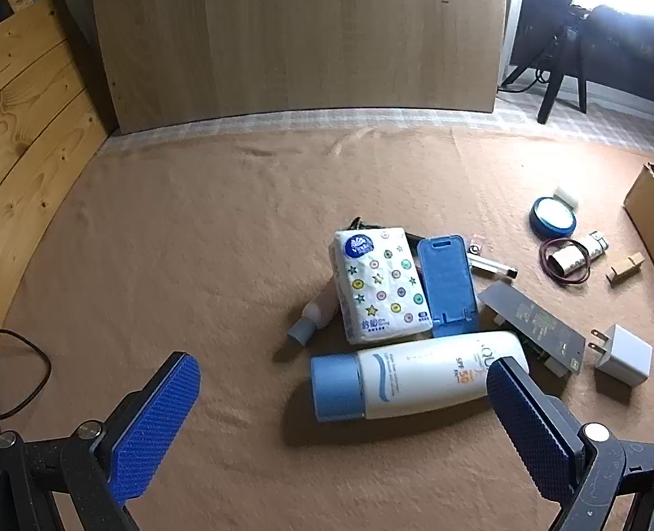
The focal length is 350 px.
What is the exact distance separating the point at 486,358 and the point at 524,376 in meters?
0.12

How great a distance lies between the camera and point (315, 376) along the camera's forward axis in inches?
7.88

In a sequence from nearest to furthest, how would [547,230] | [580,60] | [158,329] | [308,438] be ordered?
[308,438]
[158,329]
[547,230]
[580,60]

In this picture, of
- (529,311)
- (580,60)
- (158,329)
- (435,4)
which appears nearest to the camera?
(529,311)

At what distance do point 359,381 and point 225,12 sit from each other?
429 mm

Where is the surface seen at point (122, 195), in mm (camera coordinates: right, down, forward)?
(-243, -81, 356)

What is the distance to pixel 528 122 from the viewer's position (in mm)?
408

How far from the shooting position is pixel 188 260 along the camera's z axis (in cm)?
29.3

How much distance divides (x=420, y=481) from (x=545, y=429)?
0.490 ft

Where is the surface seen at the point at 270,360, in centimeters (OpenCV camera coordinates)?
(-4.0, 6.7, 23.7)

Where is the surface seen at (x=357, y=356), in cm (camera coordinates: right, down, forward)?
(1.8, 5.6, 20.9)

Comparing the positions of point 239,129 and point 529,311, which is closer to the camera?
point 529,311

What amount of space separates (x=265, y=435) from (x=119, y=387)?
0.12m

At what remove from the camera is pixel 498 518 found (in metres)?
0.16

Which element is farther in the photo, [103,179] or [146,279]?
[103,179]

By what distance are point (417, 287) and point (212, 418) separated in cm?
16.7

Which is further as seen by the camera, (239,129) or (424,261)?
(239,129)

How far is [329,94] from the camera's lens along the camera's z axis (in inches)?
16.35

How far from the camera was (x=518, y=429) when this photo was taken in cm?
7.9

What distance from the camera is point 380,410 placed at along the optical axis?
0.19 metres

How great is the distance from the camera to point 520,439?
7.7 cm

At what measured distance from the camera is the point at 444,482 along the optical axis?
7.05 inches

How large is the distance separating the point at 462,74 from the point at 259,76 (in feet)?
0.88
